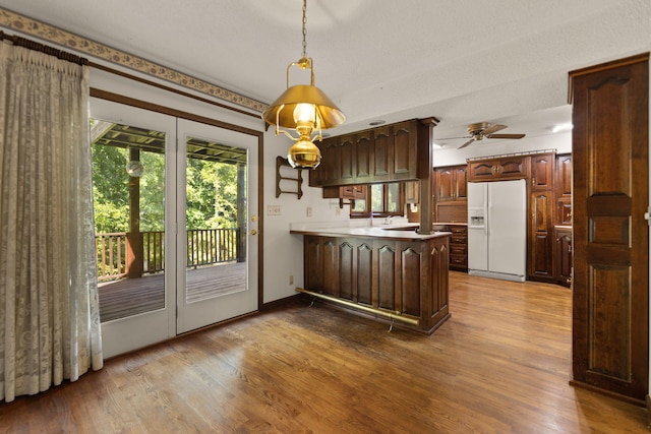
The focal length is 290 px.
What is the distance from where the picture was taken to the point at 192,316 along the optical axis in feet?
9.77

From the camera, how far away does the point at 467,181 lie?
18.9 feet

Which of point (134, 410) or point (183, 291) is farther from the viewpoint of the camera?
point (183, 291)

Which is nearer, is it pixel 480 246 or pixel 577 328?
pixel 577 328

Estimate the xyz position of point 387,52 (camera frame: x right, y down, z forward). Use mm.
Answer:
(513, -1373, 2439)

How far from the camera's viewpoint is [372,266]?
3.38 metres

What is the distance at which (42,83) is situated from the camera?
6.56 feet

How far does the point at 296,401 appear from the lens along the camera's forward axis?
190 cm

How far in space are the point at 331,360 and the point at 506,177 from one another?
461 cm

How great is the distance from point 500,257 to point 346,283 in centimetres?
321

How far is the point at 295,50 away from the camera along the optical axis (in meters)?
2.41

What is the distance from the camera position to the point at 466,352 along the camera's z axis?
8.37 feet

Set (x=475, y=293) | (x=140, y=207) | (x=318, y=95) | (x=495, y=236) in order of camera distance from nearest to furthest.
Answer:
(x=318, y=95) < (x=140, y=207) < (x=475, y=293) < (x=495, y=236)

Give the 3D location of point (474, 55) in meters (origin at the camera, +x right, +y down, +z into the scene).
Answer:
(1.25, -1.35, 2.45)

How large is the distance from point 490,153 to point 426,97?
340 centimetres

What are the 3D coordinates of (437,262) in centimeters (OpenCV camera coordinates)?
(121, 49, 315)

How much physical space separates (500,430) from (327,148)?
342 cm

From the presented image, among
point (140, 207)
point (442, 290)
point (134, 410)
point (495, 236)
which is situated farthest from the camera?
point (495, 236)

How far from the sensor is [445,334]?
2.92 m

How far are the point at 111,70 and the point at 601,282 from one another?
396 centimetres

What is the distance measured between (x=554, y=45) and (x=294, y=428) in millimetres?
3068

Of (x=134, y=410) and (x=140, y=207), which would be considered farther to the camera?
(x=140, y=207)

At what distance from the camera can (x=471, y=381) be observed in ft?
6.89
